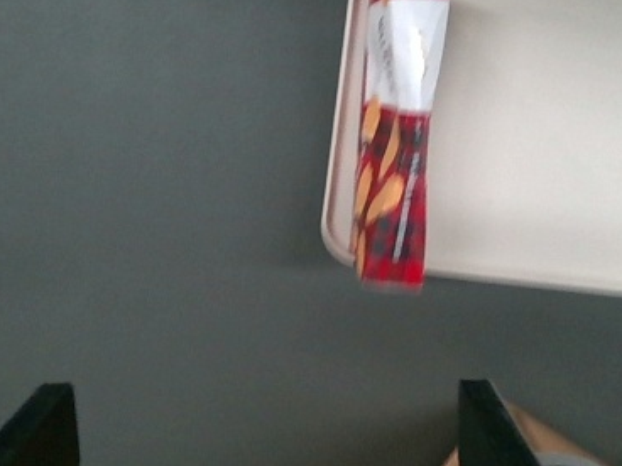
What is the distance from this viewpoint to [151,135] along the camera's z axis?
0.53m

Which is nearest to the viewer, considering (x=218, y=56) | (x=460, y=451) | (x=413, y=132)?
(x=460, y=451)

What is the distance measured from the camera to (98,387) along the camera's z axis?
575 mm

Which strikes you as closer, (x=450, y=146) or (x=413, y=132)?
(x=413, y=132)

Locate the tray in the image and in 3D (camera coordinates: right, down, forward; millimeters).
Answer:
(611, 137), at (241, -77, 521)

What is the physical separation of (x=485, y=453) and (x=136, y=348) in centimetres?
48.0

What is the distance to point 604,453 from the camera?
584 mm

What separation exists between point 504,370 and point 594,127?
21.6 cm

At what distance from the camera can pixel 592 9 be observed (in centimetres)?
49.8

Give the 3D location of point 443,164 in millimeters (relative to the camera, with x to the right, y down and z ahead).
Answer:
(107, -56, 527)

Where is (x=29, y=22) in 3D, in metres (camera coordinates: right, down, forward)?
(-0.223, -0.167, 0.505)

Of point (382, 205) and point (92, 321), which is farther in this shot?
point (92, 321)

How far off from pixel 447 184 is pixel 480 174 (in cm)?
2.8

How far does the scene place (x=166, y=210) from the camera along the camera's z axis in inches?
21.22

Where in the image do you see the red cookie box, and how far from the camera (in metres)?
(399, 152), 0.429 metres

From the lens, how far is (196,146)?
527 mm

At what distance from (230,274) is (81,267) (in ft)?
0.41

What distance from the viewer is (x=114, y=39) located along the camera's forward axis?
508 millimetres

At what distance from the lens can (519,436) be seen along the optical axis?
0.410 feet
